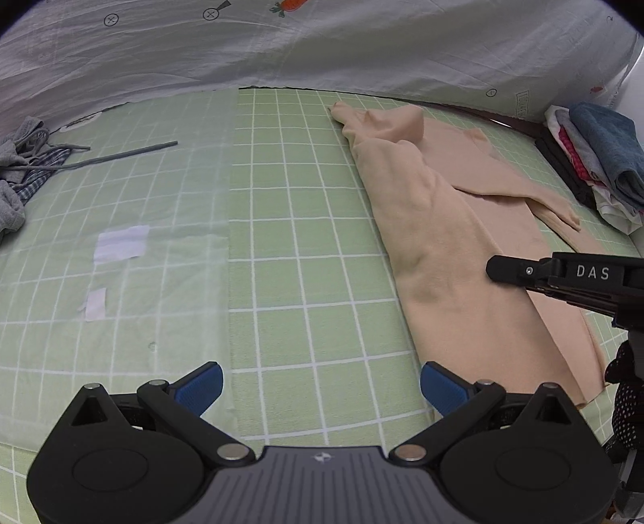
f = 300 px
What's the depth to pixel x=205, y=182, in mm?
Roughly 290 mm.
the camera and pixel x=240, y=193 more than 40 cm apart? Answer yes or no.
no
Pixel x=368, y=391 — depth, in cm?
I'd estimate 20.3 cm.
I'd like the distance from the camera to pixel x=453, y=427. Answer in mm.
68 mm from the camera.
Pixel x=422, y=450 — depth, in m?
Somewhere near 0.060 m.
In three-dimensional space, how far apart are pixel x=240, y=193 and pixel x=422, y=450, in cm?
roughly 28.7 cm
